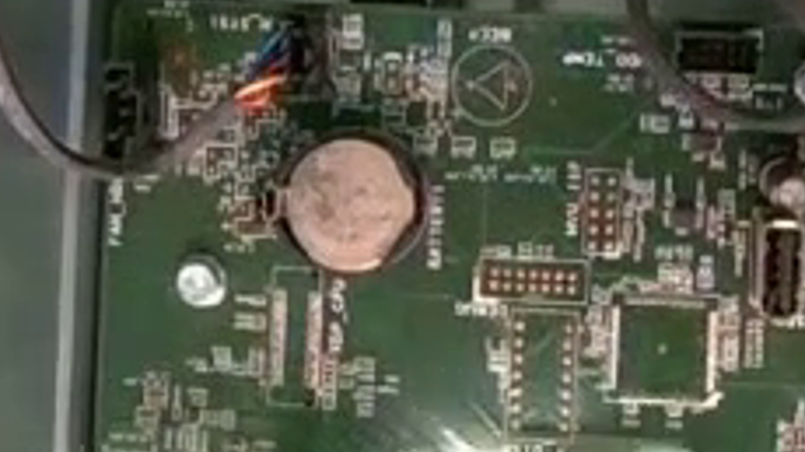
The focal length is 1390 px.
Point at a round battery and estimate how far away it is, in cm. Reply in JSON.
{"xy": [351, 201], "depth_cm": 20.8}
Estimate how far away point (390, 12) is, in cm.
21.5
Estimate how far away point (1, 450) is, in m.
0.193
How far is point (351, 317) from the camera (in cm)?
21.5
